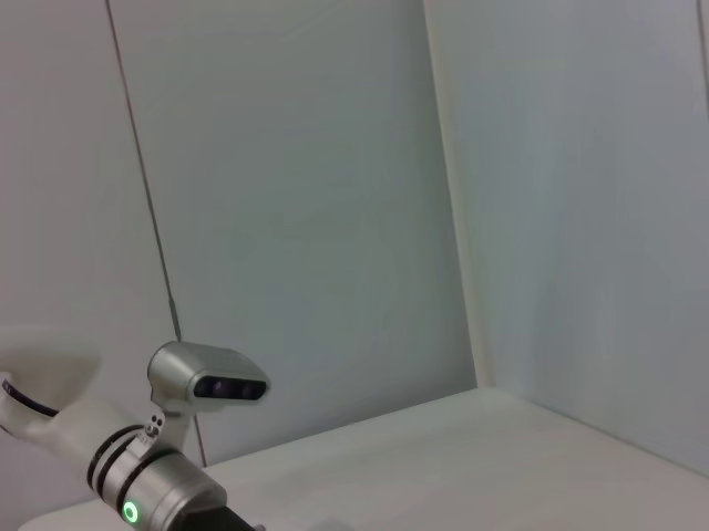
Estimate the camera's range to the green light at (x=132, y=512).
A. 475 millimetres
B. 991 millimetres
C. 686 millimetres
A.
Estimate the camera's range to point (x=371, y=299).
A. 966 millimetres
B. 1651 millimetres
A.
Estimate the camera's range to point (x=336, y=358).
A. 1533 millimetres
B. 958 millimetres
B.
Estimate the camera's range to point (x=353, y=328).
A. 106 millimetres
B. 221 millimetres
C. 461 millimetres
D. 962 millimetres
D.
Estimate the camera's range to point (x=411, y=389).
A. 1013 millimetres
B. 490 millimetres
A.
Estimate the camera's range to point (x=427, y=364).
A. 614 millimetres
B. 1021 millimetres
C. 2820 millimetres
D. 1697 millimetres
B.
